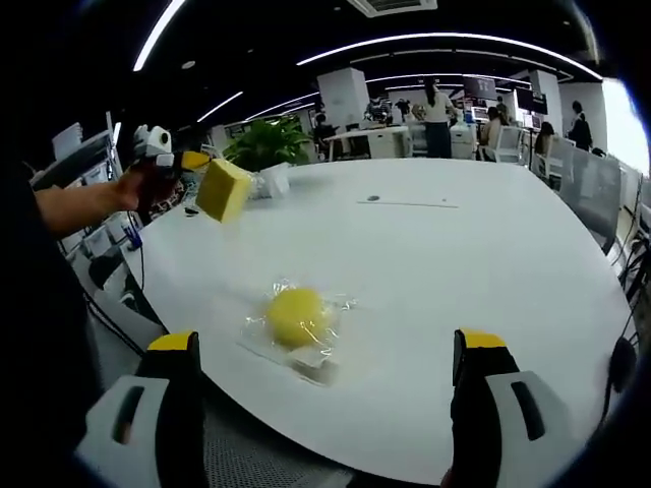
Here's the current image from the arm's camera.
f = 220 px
From this vantage point, how far off is the rounded yellow silicone sample at column 296, row 314 (millimeters)? Number only.
Answer:
262
farther from camera: pixel column 241, row 336 or pixel column 416, row 178?
Answer:
pixel column 416, row 178
how much deeper in the frame is the smooth white table at column 488, row 264 than pixel column 416, row 370
(Unit: millimeters) Number only.
Answer:
99
Would you say pixel column 256, row 115 sits under 13000 millimetres away from the camera? Write 1 for yes and 0 for no.
Answer:
1
Distance of pixel column 299, row 385 from the lens (millimeters)? Number only.
Answer:
210
Depth check: is pixel column 334, row 95 in front of pixel column 448, row 168 from the camera's point of view? Write 1 for yes and 0 for no.
Answer:
0
Length of the straight line joining the rounded yellow silicone sample at column 296, row 314 and pixel column 416, row 178 (millimeters)? Number only.
Answer:
679
